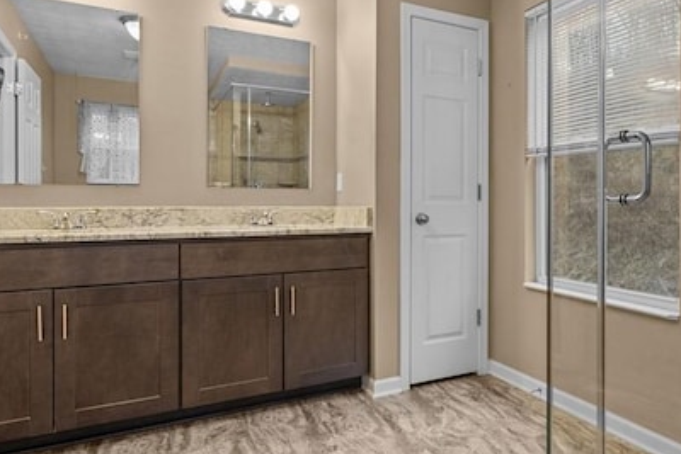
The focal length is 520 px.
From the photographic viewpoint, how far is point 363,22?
2.91 metres

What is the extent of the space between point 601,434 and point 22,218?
2.67 meters

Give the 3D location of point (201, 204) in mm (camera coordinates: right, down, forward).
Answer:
(-752, -128, 3043)

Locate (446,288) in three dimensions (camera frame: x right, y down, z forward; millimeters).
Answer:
(622, 352, 2959)

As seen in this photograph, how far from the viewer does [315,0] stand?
3235 mm

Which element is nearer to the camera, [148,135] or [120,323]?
[120,323]

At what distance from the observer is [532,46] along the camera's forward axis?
2643 millimetres

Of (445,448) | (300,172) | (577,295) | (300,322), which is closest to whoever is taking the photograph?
(577,295)

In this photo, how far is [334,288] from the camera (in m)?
2.77

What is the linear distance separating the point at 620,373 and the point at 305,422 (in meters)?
1.49

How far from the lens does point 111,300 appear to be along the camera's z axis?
2.37 m

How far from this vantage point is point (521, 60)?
2720 mm

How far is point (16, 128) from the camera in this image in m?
2.72

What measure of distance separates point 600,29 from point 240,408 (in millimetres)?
2268

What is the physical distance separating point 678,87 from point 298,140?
2.09m

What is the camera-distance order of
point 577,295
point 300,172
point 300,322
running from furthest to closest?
point 300,172, point 300,322, point 577,295

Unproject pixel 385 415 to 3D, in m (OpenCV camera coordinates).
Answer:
(0.23, 0.90, 2.50)

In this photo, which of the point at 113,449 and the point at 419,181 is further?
the point at 419,181

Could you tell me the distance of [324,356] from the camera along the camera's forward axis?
108 inches

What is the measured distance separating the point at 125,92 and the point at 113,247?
948 millimetres

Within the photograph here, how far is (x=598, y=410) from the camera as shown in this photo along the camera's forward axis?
1.28 metres

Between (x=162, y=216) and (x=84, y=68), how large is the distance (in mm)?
832

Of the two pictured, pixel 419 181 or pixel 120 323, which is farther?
pixel 419 181
